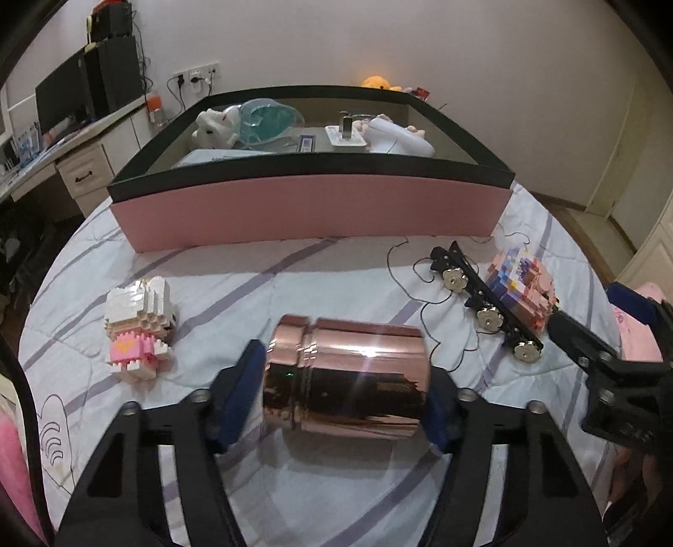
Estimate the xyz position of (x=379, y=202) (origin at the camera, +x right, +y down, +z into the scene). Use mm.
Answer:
(29, -44, 147)

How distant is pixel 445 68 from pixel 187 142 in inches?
55.30

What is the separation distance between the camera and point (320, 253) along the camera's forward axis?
0.155 metres

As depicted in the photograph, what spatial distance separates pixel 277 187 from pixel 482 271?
0.139 metres

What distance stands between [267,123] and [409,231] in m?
0.178

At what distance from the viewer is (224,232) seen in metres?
0.151

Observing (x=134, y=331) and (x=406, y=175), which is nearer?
(x=134, y=331)

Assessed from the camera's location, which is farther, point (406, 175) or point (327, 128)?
point (327, 128)

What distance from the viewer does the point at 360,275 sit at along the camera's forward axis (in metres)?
0.146

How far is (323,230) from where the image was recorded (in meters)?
0.160

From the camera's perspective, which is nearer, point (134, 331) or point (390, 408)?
point (390, 408)

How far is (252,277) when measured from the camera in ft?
0.464

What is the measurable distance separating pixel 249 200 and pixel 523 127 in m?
1.958

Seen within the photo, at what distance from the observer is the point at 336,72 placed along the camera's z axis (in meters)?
0.951

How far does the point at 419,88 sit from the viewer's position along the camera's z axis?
1.015 m

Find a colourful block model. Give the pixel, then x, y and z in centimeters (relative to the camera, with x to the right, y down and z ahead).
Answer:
(524, 279), at (11.4, 0.1, 12.2)

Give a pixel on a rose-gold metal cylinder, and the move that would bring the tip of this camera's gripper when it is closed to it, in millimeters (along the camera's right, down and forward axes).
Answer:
(345, 374), offset (5, -5, -55)

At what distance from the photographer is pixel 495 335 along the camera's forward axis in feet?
0.399

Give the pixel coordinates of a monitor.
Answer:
(63, 97)

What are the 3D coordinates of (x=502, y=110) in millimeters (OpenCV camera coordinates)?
(1063, -1037, 1086)
